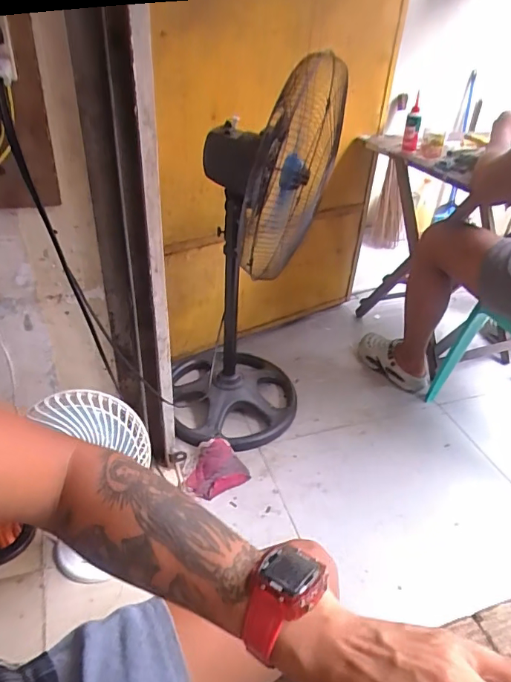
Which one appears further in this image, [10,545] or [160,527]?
[10,545]

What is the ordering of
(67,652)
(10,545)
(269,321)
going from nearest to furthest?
1. (67,652)
2. (10,545)
3. (269,321)

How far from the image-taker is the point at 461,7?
5.488 ft

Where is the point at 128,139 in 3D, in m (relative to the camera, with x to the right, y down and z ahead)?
(-0.201, -0.321, 0.765)

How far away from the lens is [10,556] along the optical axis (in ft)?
2.95

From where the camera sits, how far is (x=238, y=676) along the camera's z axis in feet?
1.47

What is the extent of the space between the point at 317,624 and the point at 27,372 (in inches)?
30.98

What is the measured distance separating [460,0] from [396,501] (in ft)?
5.46

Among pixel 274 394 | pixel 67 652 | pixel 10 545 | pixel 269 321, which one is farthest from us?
pixel 269 321

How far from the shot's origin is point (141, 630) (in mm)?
445

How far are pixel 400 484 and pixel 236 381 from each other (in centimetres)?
55.8

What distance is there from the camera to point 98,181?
2.596 ft

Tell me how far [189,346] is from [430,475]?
0.87m

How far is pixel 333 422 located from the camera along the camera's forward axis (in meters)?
1.45

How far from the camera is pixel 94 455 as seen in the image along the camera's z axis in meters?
0.37

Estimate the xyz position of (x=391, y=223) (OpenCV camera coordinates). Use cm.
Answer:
(72.7, -62.7, 257.7)

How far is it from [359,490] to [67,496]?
41.34 inches

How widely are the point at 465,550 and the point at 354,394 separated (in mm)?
566

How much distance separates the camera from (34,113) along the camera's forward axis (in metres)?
0.69

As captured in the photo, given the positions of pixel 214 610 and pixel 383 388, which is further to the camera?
pixel 383 388

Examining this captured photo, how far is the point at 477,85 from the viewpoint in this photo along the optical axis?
7.302ft

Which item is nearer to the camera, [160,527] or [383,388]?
[160,527]

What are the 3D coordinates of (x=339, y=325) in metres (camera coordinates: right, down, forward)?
(0.336, -0.064, 1.933)
